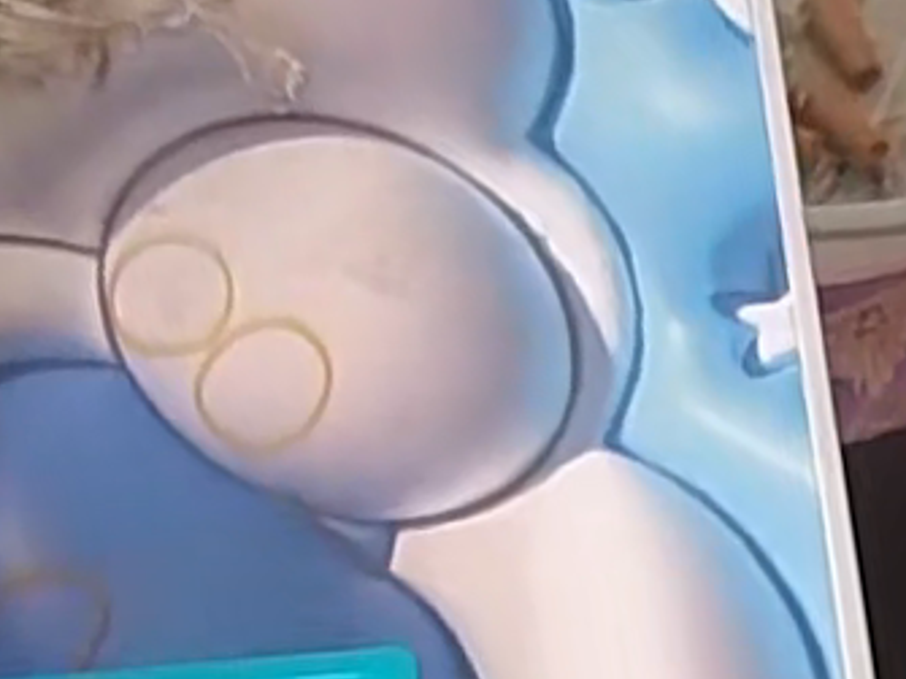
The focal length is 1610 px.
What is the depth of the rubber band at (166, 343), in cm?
37.0
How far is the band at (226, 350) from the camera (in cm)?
35.7
